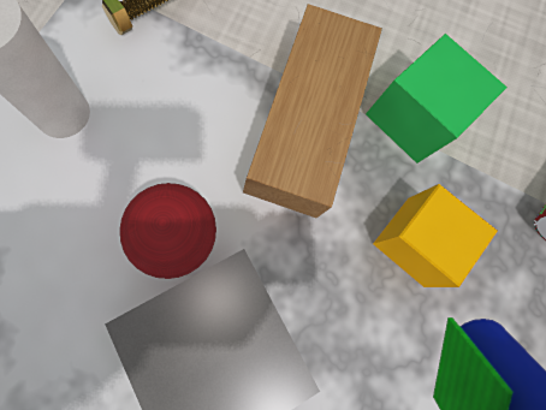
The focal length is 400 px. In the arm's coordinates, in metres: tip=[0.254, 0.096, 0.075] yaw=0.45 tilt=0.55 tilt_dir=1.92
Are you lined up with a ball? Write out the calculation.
Ball: pixel (167, 231)
Spot straight below the gripper: (207, 316)
Offset right in the image ~ -0.016 m
Offset up in the image ~ 0.033 m
Image right, in the arm's axes = (cos(yaw), sin(yaw)) = (cos(0.45), sin(0.45)) = (0.900, 0.435)
Image up, in the arm's axes = (-sin(yaw), cos(yaw)) = (-0.435, 0.900)
Move = offset right * image right + offset up * image up = -0.016 * (0.900, 0.435) + 0.033 * (-0.435, 0.900) = (-0.029, 0.023) m
Target = tip + move = (0.254, 0.096) + (-0.029, 0.023) = (0.225, 0.119) m
Length of the move = sqrt((-0.029)**2 + 0.023**2) = 0.037 m
Lined up (within 0.02 m)? 0.037 >= 0.02, so no
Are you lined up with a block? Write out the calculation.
Block: pixel (314, 113)
Spot straight below the gripper: (207, 316)
Offset right in the image ~ 0.047 m
Offset up in the image ~ 0.094 m
Image right, in the arm's axes = (cos(yaw), sin(yaw)) = (cos(0.45), sin(0.45)) = (0.900, 0.435)
Image up, in the arm's axes = (-sin(yaw), cos(yaw)) = (-0.435, 0.900)
Move = offset right * image right + offset up * image up = 0.047 * (0.900, 0.435) + 0.094 * (-0.435, 0.900) = (0.001, 0.105) m
Target = tip + move = (0.254, 0.096) + (0.001, 0.105) = (0.255, 0.201) m
Length of the move = sqrt(0.001**2 + 0.105**2) = 0.105 m
Lined up (within 0.02 m)? 0.105 >= 0.02, so no
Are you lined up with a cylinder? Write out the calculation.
Cylinder: pixel (12, 58)
Spot straight below the gripper: (207, 316)
Offset right in the image ~ -0.073 m
Offset up in the image ~ 0.091 m
Image right, in the arm's axes = (cos(yaw), sin(yaw)) = (cos(0.45), sin(0.45)) = (0.900, 0.435)
Image up, in the arm's axes = (-sin(yaw), cos(yaw)) = (-0.435, 0.900)
Move = offset right * image right + offset up * image up = -0.073 * (0.900, 0.435) + 0.091 * (-0.435, 0.900) = (-0.105, 0.050) m
Target = tip + move = (0.254, 0.096) + (-0.105, 0.050) = (0.149, 0.146) m
Length of the move = sqrt((-0.105)**2 + 0.050**2) = 0.116 m
Lined up (within 0.02 m)? 0.116 >= 0.02, so no
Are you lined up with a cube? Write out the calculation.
Cube: pixel (435, 238)
Spot straight below the gripper: (207, 316)
Offset right in the image ~ 0.099 m
Offset up in the image ~ 0.035 m
Image right, in the arm's axes = (cos(yaw), sin(yaw)) = (cos(0.45), sin(0.45)) = (0.900, 0.435)
Image up, in the arm's axes = (-sin(yaw), cos(yaw)) = (-0.435, 0.900)
Move = offset right * image right + offset up * image up = 0.099 * (0.900, 0.435) + 0.035 * (-0.435, 0.900) = (0.074, 0.075) m
Target = tip + move = (0.254, 0.096) + (0.074, 0.075) = (0.328, 0.171) m
Length of the move = sqrt(0.074**2 + 0.075**2) = 0.105 m
Lined up (within 0.02 m)? 0.105 >= 0.02, so no
